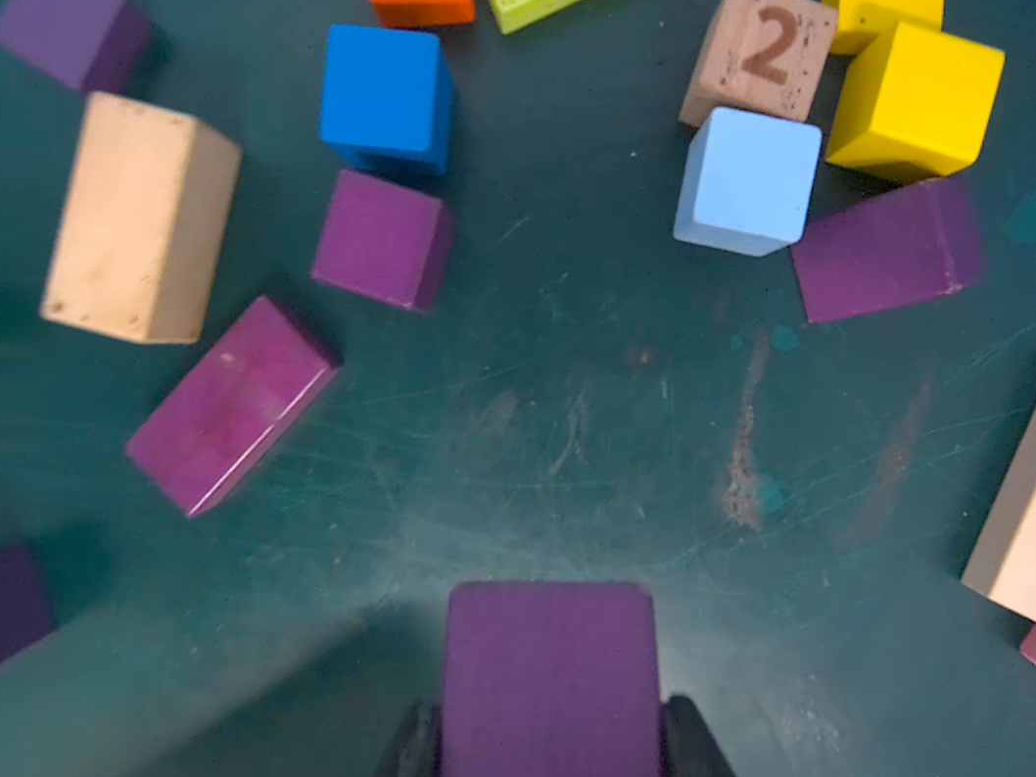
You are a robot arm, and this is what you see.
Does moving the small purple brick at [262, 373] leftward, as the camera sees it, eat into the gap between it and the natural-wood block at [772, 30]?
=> No
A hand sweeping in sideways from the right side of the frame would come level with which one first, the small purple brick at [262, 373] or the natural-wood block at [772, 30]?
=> The natural-wood block
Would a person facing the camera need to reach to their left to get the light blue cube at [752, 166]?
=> Yes
